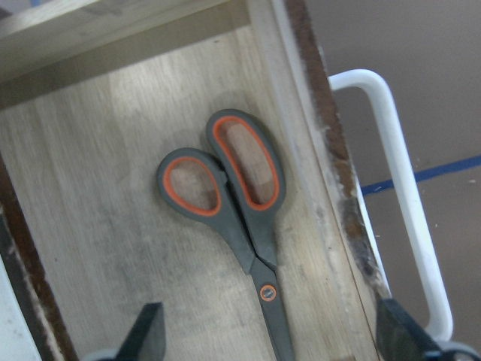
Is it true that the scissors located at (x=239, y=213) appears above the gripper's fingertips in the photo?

Yes.

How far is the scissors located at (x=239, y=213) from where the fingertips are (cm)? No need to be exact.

Close to 8 cm.

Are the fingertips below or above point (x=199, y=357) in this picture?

The fingertips appear above point (x=199, y=357) in the picture.

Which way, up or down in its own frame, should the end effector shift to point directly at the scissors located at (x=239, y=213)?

Move up.

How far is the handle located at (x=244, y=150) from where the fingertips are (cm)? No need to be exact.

Close to 10 cm.

